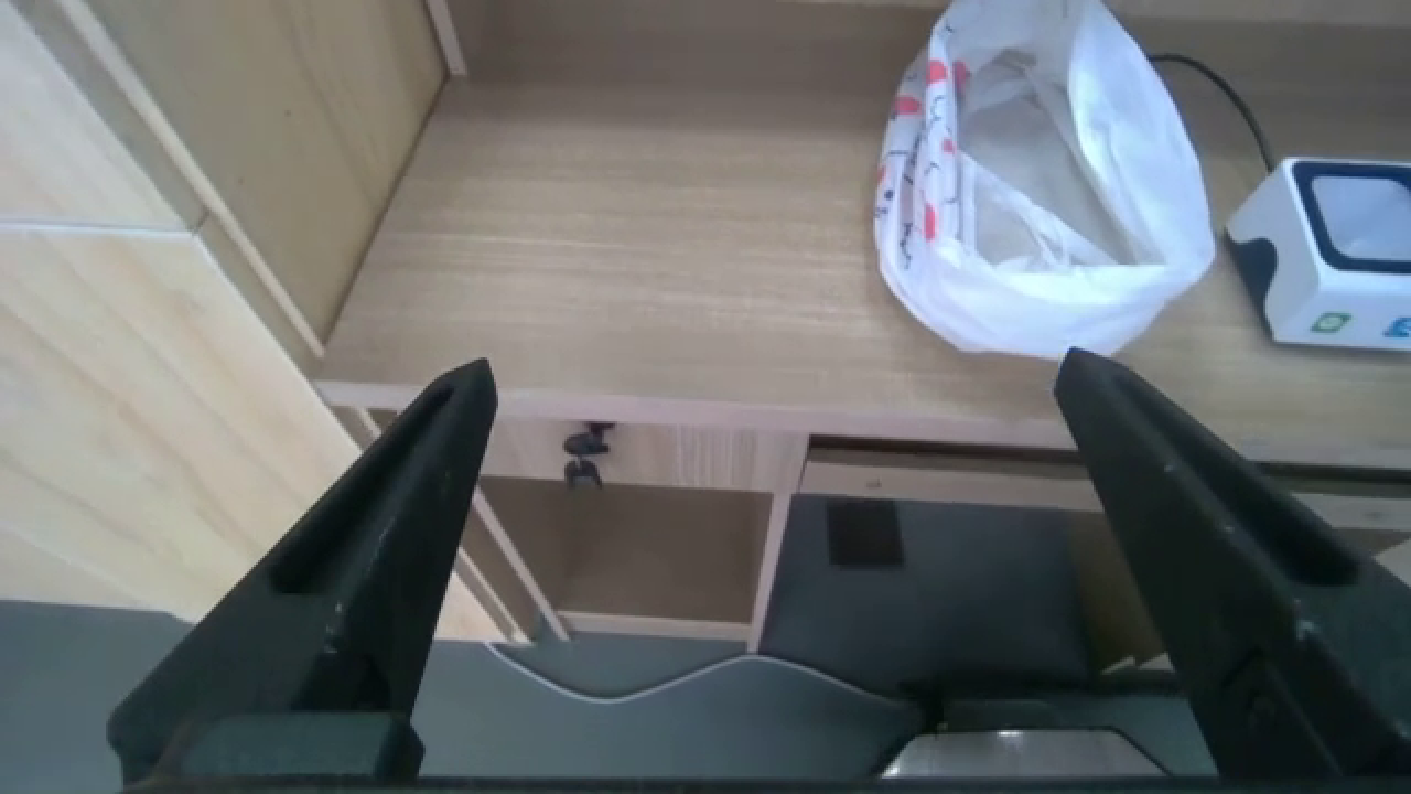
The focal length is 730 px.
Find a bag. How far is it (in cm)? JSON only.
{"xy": [1037, 188], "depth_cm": 53.9}
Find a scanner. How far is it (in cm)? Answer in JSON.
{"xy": [1334, 223], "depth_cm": 45.4}
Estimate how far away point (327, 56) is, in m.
0.45
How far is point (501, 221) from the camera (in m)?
0.52
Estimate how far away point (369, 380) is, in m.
0.45
